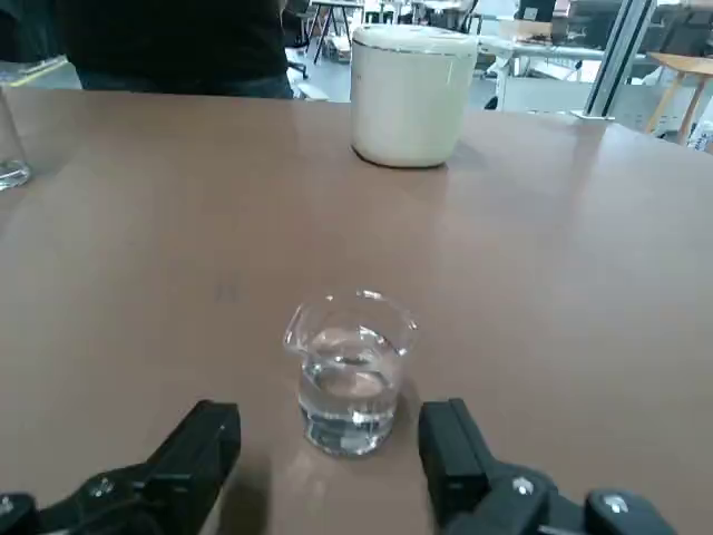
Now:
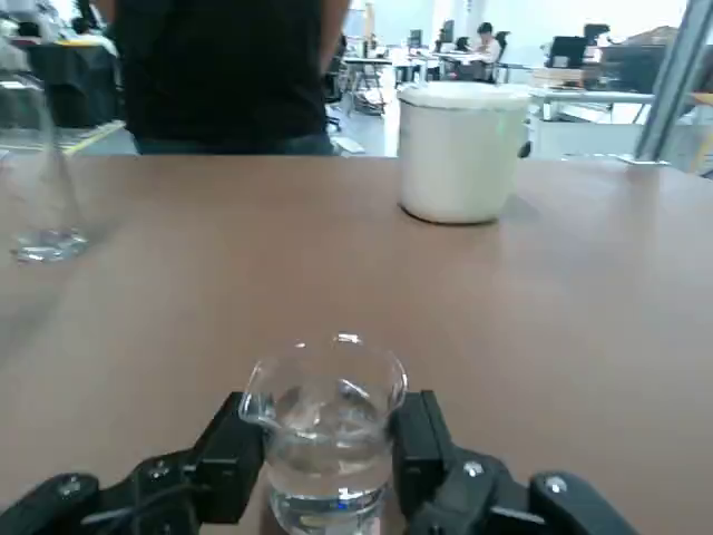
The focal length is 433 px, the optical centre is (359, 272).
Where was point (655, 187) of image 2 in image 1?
[602, 142]
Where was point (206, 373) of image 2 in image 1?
[153, 296]
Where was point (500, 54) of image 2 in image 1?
[474, 3]
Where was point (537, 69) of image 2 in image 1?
[506, 20]
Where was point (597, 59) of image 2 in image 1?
[567, 13]
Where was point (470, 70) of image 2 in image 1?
[443, 19]
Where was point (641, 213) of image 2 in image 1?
[582, 164]
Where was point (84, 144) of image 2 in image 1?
[26, 80]
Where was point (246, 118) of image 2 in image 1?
[200, 56]
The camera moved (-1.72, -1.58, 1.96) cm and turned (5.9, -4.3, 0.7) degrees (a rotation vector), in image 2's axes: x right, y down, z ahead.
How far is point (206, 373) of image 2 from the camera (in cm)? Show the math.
Same point in image 1: (153, 296)
Lens distortion: small
Without the rotation = (153, 296) rotated by (-5.9, 4.3, -0.7) degrees = (190, 342)
Shift in y = 342 - 373 = -31 px
Pixels from centre = 342 - 272 = 70 px
Depth = (focal length * move down - pixels from centre * move ahead) / shift = (433 * (-1.58) - 70 * 1.96) / (-31) = (-684.14 - 137.2) / (-31) = -821.34 / (-31) = 26.5 cm
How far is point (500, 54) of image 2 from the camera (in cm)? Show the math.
Same point in image 1: (474, 3)
Lens distortion: small
Without the rotation = (474, 3) rotated by (-5.9, 4.3, -0.7) degrees = (499, 55)
Shift in x = 499 - 500 = -1 px, too small to triangulate
Depth ≈ 493.1 cm
